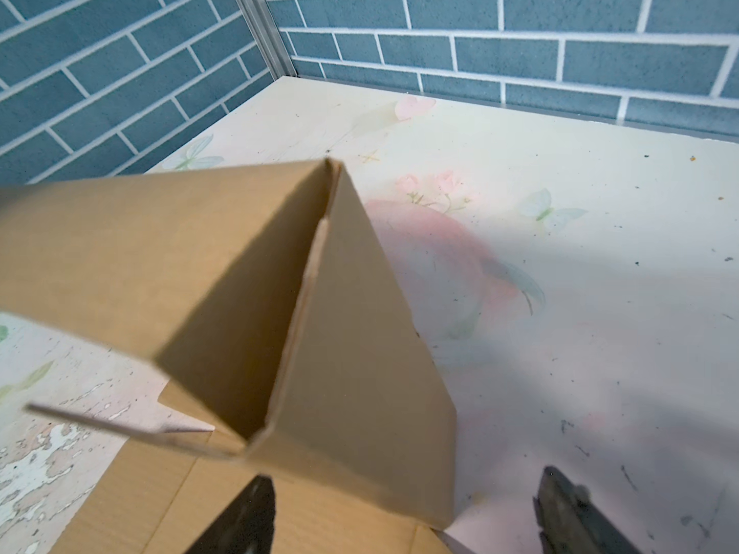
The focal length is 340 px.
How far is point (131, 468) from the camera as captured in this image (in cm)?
23.1

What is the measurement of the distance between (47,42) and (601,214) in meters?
0.651

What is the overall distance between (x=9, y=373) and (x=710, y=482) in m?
0.513

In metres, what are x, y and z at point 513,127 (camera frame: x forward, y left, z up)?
(0.329, -0.142, 0.136)

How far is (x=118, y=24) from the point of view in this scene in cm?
50.8

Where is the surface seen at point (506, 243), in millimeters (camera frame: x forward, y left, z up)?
(248, -102, 23)

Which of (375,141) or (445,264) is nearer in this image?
(445,264)

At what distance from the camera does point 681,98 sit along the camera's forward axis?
0.274 metres

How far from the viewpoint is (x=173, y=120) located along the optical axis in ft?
1.927

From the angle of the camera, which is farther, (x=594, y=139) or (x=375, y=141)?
(x=375, y=141)

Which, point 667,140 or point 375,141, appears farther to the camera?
point 375,141

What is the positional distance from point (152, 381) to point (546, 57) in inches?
17.28

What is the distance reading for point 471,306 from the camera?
0.225 metres

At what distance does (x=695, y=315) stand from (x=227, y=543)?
0.777 ft

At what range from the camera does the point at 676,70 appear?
266 mm

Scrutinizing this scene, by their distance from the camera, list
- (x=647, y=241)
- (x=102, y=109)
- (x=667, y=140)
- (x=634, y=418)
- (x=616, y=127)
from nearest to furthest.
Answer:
(x=634, y=418) < (x=647, y=241) < (x=667, y=140) < (x=616, y=127) < (x=102, y=109)

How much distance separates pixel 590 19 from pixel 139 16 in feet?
1.882

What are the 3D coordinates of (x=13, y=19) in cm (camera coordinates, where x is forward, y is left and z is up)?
(44.7, 41.1, 27.8)

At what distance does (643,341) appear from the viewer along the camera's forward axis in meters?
0.177

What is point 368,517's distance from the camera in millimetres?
166

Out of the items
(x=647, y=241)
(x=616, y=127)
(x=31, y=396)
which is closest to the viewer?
(x=647, y=241)

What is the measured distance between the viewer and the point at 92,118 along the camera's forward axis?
0.521 m

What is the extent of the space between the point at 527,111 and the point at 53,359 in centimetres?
51.5
